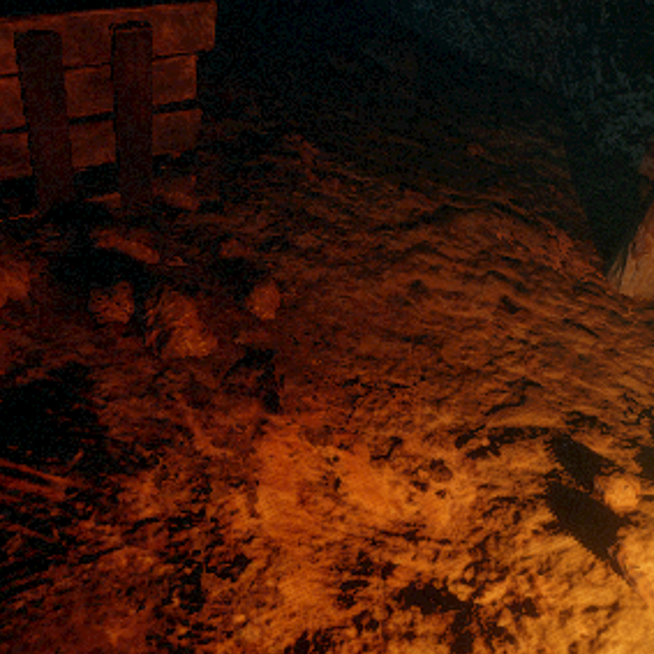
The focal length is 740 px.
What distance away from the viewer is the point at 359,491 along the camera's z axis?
288 cm

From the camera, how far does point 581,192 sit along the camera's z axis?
15.9ft

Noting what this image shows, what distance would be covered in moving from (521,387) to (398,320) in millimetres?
671

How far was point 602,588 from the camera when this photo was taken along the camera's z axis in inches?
99.3

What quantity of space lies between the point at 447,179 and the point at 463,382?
1449 mm

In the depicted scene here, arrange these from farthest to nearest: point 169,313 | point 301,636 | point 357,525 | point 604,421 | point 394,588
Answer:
point 604,421 → point 169,313 → point 357,525 → point 394,588 → point 301,636

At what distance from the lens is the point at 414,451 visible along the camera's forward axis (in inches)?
121

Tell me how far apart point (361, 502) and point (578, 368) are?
149 cm

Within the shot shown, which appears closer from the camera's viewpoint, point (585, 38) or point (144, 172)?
point (144, 172)

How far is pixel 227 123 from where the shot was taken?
166 inches

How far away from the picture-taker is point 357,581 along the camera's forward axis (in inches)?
99.5

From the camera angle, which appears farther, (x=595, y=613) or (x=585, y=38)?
(x=585, y=38)

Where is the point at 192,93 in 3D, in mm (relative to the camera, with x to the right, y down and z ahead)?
(-574, -991, 3570)

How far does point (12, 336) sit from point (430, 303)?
1901mm

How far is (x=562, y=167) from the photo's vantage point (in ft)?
16.4

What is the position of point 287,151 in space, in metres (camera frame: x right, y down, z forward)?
(-0.19, -0.88, 4.13)

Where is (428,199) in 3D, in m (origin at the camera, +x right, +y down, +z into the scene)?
(0.57, -0.65, 4.15)

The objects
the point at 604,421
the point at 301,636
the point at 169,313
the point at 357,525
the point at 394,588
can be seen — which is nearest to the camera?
the point at 301,636

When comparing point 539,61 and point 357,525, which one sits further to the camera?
point 539,61

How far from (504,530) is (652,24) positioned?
11.2ft

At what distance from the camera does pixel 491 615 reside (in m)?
2.46

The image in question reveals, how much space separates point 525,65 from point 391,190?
220 cm

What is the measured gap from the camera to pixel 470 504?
2.91 m
